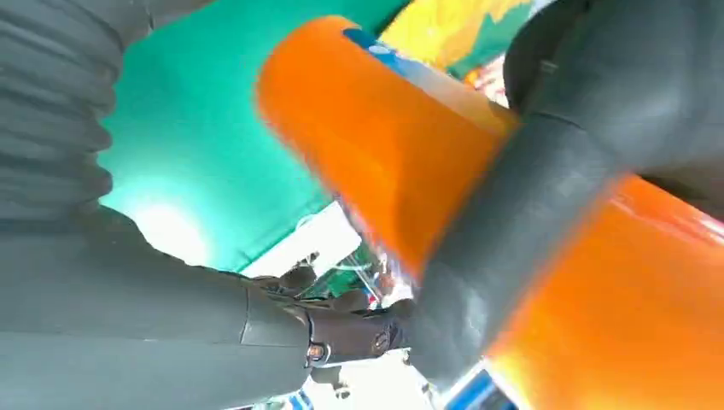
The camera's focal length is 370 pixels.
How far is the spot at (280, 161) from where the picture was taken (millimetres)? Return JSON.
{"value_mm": 585}
